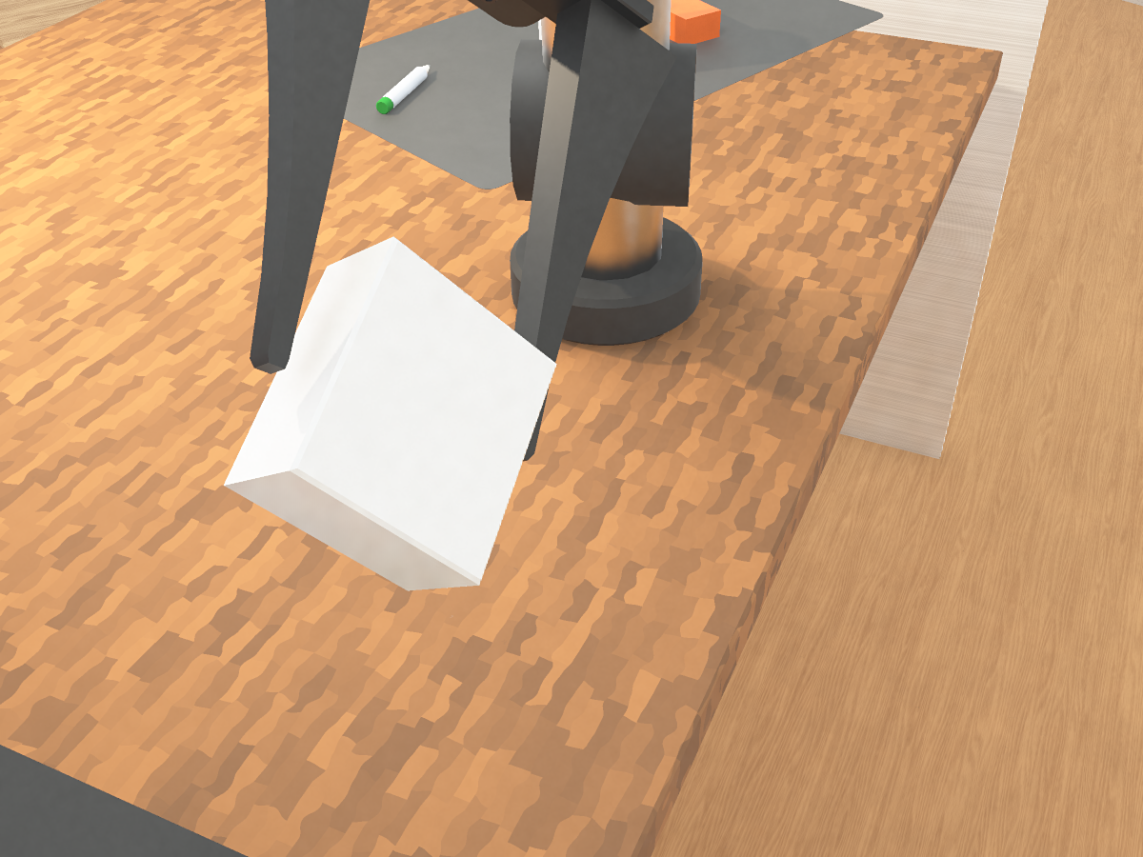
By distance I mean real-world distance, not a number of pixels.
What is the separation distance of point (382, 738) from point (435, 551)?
0.334 metres

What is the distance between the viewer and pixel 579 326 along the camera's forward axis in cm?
75.7

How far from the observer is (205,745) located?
53.2 cm

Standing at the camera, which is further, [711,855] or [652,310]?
[711,855]

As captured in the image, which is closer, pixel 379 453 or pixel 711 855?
pixel 379 453

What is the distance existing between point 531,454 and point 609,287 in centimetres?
50.9

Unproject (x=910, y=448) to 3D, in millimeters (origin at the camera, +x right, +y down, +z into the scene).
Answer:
(534, 32, 1878)

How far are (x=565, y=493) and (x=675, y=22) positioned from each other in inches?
26.33

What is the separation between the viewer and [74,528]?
64.3cm

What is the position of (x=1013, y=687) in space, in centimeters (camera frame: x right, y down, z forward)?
(56.3, 33.0, 151.6)

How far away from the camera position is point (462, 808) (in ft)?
1.655

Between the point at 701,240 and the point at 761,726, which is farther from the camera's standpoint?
the point at 761,726

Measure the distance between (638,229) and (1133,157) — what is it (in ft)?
7.586

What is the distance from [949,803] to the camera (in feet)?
4.553

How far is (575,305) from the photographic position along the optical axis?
2.457ft

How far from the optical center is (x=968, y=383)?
6.620 ft

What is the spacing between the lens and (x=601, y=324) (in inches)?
29.67
